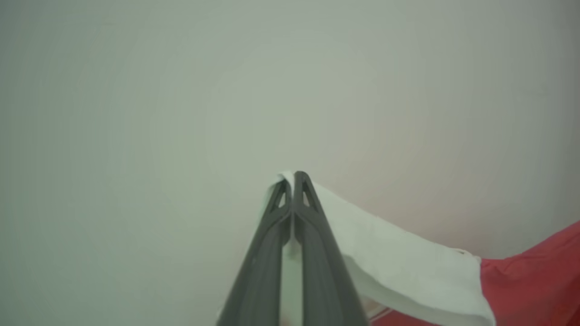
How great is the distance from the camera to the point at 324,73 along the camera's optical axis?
0.331m

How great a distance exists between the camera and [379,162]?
1.034ft

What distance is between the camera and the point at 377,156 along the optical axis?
32.3cm

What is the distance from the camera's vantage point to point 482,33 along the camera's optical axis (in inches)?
15.16

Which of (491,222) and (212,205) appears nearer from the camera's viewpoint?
(212,205)

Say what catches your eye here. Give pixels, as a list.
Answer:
- garment [398, 258]

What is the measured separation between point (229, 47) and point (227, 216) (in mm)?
230

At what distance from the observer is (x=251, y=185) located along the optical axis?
9.98 inches

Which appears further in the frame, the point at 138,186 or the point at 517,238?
the point at 517,238

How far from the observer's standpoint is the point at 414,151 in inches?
13.42

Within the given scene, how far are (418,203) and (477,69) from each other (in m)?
0.296

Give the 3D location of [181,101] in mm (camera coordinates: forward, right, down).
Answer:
(294, -148, -97)

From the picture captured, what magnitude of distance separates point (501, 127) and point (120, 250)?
0.634 m

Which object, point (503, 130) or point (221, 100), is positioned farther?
point (503, 130)

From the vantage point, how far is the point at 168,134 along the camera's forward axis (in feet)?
0.944

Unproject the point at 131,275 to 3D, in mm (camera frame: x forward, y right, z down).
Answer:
(223, -167, 108)

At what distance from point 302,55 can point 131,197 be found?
0.287 metres

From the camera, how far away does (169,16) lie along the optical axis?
0.276 metres
